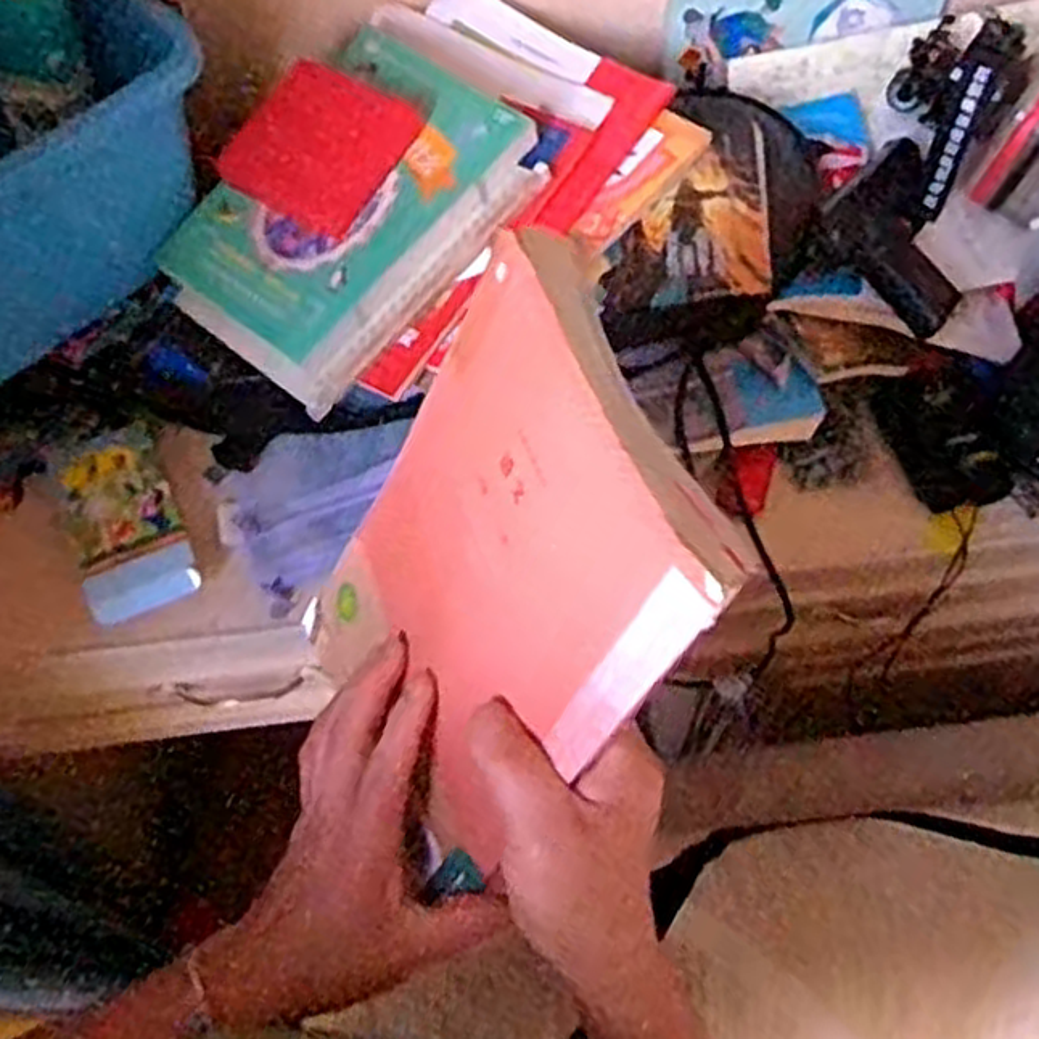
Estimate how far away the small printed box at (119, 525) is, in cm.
69.4
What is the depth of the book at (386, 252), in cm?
68.1
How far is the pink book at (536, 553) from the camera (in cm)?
43.2
